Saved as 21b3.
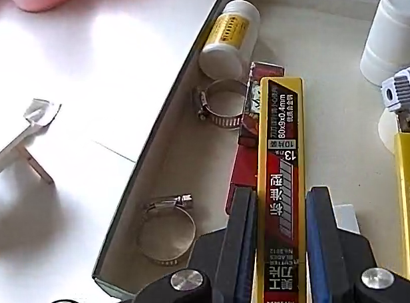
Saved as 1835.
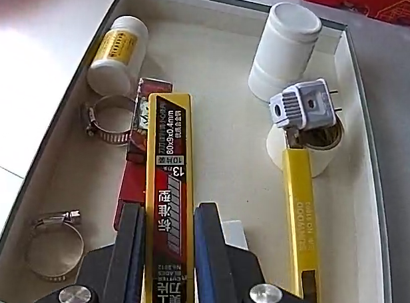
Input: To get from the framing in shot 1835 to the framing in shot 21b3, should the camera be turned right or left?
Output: Left
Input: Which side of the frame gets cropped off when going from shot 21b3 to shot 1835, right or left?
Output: Left
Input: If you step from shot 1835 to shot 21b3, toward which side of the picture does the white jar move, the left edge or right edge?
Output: Right edge
